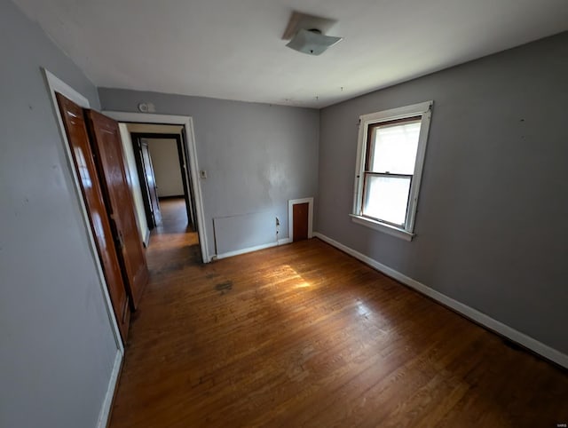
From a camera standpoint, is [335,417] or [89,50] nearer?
[335,417]

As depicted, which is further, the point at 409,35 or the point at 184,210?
the point at 184,210

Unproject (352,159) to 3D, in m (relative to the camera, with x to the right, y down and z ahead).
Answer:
(1.03, -0.81, 3.09)

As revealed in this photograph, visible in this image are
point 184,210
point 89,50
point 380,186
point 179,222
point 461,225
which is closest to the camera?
point 89,50

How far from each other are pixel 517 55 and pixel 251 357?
10.2 feet

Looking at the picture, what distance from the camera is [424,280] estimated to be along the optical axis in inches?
93.6

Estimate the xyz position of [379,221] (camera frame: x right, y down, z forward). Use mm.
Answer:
(1315, 104, 2855)

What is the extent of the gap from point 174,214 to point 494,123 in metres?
6.75

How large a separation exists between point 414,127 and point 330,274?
205 cm

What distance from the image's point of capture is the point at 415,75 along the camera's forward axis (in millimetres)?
2127

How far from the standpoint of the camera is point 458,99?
1.90 meters

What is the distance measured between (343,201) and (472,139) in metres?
1.75

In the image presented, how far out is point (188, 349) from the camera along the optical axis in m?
1.77

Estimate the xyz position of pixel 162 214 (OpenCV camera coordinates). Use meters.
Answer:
(-3.66, 0.01, 6.25)

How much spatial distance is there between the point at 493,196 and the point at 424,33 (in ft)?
4.65

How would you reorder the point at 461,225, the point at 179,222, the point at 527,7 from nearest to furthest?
1. the point at 527,7
2. the point at 461,225
3. the point at 179,222

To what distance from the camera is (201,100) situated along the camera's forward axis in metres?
2.75

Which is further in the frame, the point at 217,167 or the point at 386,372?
the point at 217,167

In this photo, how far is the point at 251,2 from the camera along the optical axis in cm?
109

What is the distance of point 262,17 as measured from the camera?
47.8 inches

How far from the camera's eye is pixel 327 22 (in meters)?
1.26

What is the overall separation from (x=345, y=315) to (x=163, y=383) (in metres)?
1.63

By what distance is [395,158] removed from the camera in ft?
8.48
